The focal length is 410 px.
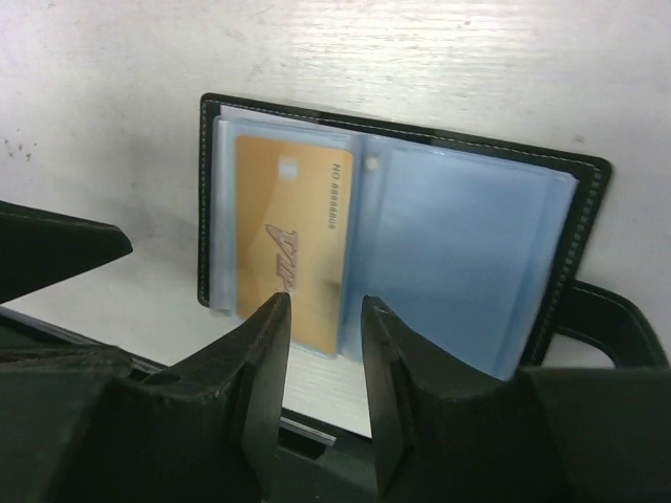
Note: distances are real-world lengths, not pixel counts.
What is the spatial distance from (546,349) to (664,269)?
4.5 cm

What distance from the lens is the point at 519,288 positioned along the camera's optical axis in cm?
14.3

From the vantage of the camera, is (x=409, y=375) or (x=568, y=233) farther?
(x=568, y=233)

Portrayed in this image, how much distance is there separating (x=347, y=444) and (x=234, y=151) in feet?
0.512

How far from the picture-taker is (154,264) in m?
0.223

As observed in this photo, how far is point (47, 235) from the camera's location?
0.514 ft

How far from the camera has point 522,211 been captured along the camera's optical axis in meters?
0.137

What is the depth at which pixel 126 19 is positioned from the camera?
0.184m

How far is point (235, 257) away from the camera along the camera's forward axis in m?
0.186

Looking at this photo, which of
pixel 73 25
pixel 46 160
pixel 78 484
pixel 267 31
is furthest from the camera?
pixel 46 160

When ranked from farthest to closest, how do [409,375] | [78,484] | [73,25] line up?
1. [73,25]
2. [409,375]
3. [78,484]

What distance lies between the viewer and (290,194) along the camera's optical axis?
0.536 ft

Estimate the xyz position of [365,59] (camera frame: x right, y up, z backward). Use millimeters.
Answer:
(12, 69, -149)

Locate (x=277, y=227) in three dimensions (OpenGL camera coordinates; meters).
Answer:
(-0.023, 0.009, -0.171)

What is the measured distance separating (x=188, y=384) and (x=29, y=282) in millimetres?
141

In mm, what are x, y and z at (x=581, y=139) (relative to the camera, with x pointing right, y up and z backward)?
(79, 35, -131)

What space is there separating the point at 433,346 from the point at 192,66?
156 mm

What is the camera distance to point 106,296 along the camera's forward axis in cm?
24.8

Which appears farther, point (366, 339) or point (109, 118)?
point (109, 118)

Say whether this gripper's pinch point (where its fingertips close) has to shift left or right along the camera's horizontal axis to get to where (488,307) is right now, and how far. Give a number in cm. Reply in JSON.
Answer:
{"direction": "right", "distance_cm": 5.9}

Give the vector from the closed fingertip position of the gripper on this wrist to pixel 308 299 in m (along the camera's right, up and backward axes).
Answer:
(-0.007, -0.002, -0.025)

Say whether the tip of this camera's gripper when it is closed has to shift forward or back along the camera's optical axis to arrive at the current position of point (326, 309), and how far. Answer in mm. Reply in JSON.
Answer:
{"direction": "forward", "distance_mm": 23}

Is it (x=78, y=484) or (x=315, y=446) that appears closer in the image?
(x=78, y=484)

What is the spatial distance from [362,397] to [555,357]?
87mm

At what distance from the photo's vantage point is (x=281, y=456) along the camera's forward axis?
0.759ft

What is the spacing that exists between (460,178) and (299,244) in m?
0.067

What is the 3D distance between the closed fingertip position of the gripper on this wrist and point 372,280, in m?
0.024
